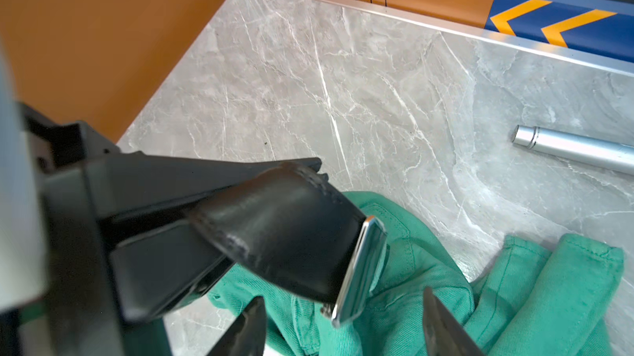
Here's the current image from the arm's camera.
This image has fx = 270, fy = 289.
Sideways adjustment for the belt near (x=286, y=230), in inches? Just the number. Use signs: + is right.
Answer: -0.8
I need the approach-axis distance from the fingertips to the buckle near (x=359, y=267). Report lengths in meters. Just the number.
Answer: 0.008
